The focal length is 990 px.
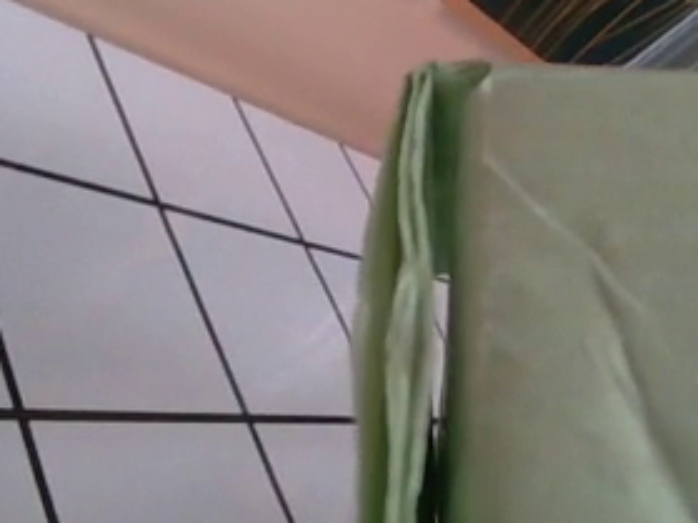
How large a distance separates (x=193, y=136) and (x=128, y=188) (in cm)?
7.6

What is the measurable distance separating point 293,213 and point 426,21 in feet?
0.58

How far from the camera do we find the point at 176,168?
44.0 cm

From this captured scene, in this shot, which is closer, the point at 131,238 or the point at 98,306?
the point at 98,306

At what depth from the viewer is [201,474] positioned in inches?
13.06

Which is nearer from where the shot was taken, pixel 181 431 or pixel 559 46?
pixel 181 431

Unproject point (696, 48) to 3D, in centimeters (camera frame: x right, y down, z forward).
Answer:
(26.9, -16.4, 74.2)

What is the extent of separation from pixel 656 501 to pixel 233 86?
514mm

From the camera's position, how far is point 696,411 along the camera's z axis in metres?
0.07

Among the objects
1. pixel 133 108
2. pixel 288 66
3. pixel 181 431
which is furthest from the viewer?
pixel 288 66

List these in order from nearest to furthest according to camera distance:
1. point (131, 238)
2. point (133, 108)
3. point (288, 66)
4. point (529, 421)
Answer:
point (529, 421)
point (131, 238)
point (133, 108)
point (288, 66)

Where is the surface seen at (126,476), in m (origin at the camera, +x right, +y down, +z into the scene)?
(-0.067, 0.065, 0.305)

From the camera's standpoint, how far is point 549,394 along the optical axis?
72mm

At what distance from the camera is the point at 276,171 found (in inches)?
20.43

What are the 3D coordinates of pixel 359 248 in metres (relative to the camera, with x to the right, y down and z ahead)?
(0.006, -0.007, 0.537)

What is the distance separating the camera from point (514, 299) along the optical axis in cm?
7.7

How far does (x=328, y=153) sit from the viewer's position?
59.0 cm

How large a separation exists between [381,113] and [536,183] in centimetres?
58.4

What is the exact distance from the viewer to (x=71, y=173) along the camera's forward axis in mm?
377

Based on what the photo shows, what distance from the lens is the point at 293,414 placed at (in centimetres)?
39.5

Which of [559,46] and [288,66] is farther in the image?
[559,46]

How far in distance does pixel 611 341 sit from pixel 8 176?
0.31m

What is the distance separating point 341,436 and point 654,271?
0.34 metres
